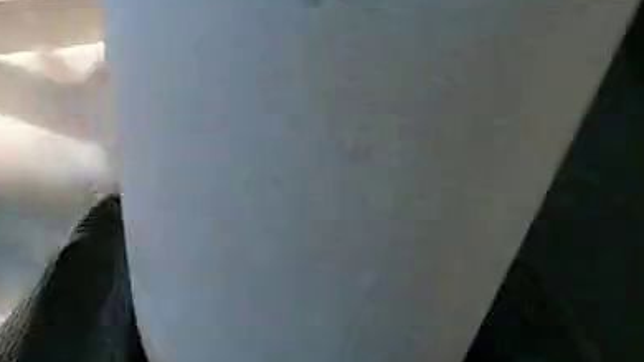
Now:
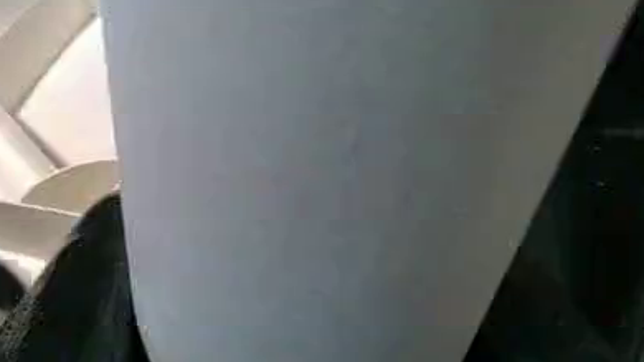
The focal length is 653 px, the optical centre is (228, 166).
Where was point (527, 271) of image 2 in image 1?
on the gripper
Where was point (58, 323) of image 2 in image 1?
on the gripper
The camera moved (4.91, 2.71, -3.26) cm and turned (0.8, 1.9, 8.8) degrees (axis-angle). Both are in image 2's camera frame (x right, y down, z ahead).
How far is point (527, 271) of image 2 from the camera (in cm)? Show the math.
Match in image 1: it moves with the camera, so can't triangulate
Estimated depth ~ 7.6 cm
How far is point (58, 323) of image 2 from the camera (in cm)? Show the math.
Match in image 1: it moves with the camera, so can't triangulate
Estimated depth ~ 6.7 cm
